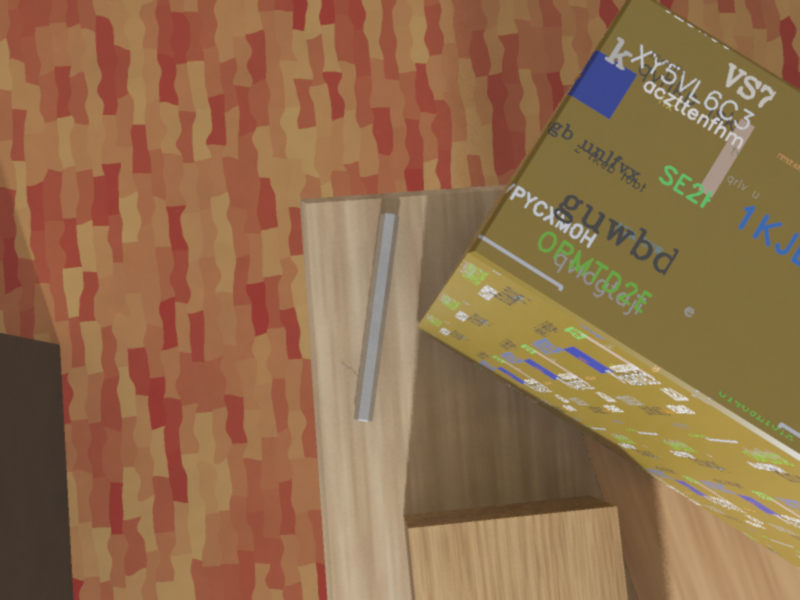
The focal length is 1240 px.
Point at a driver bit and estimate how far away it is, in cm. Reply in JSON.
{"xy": [376, 317], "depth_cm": 40.8}
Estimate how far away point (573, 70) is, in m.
1.24
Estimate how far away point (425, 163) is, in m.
1.23
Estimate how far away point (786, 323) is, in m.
0.21
